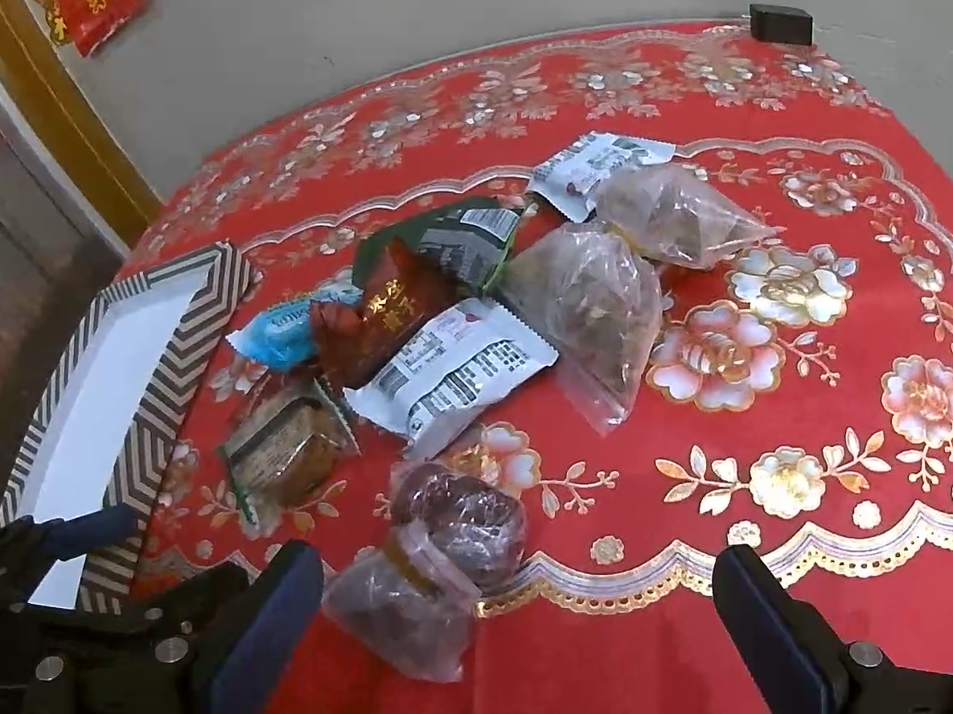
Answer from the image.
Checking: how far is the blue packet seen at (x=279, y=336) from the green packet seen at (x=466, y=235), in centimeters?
Around 10.2 cm, point to point.
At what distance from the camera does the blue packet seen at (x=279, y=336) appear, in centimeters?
21.6 cm, roughly.
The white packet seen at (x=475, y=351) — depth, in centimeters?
Roughly 20.9 cm.
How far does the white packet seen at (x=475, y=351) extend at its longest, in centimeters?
Around 7.7 cm long.
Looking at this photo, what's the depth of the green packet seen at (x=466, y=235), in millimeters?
Around 225 mm.
